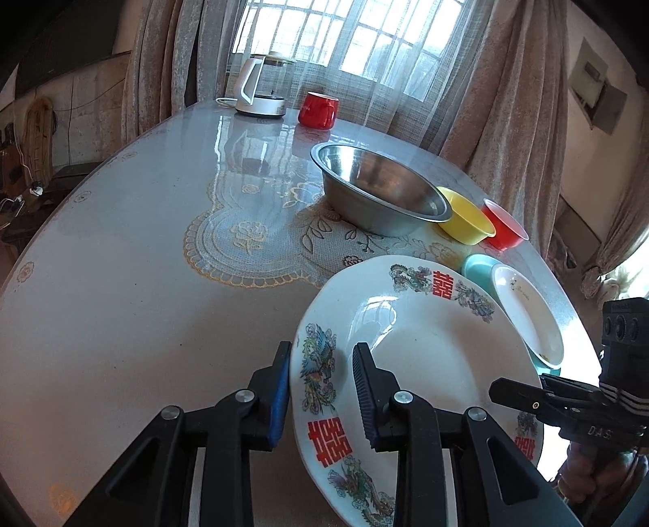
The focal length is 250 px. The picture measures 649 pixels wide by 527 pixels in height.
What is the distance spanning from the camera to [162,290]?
0.146 metres

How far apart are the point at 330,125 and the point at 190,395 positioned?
0.611 meters

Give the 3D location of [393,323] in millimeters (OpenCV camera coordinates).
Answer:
(49, 28, 169)

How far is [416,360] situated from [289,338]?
8.8 cm

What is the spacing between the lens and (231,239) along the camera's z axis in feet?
0.644

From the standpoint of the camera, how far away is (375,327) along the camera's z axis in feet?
0.522

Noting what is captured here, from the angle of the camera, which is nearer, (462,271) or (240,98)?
(462,271)

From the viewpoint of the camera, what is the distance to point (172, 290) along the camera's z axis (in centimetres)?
14.9

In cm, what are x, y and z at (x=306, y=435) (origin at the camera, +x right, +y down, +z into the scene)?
(-0.6, 6.0, 8.5)

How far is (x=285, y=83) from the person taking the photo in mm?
767

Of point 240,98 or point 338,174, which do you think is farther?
point 240,98

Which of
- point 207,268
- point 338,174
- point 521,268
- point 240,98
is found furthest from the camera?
point 240,98

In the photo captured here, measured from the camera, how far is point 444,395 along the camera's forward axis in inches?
5.81

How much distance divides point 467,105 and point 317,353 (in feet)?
3.911

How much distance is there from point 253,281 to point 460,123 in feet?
3.770

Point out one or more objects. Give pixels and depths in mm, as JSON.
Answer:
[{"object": "white kettle", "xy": [261, 86], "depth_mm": 747}, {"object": "red mug", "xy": [318, 110], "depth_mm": 475}, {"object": "white dragon-and-phoenix plate", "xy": [422, 357], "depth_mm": 162}]

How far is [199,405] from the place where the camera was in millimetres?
109

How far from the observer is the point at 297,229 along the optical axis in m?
0.229
